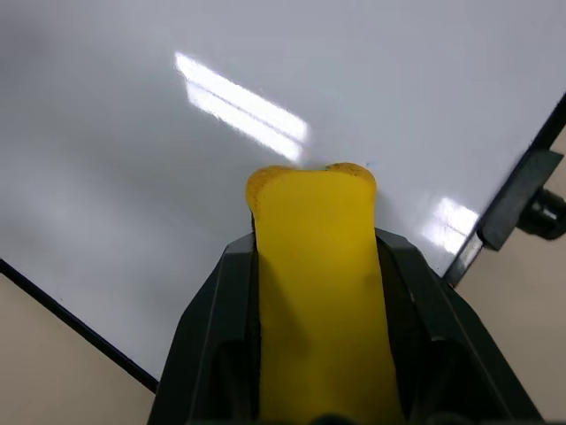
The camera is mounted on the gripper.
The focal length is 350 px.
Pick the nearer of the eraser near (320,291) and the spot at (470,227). the eraser near (320,291)
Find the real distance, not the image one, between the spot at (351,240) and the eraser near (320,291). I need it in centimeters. approximately 1.6 centimeters
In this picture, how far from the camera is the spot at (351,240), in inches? approximately 3.5 inches
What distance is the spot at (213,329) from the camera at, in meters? approximately 0.064 meters
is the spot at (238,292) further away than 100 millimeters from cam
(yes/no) no
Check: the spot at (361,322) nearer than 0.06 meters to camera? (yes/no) no
